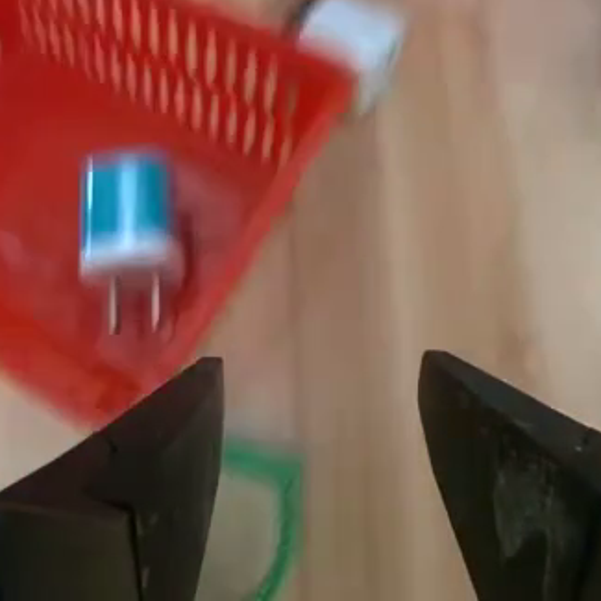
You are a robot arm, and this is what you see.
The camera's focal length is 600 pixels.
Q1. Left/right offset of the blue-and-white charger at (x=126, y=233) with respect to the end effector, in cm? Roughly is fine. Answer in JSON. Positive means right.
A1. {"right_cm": -5}

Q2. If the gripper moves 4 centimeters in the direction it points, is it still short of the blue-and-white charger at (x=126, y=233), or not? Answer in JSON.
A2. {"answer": true}

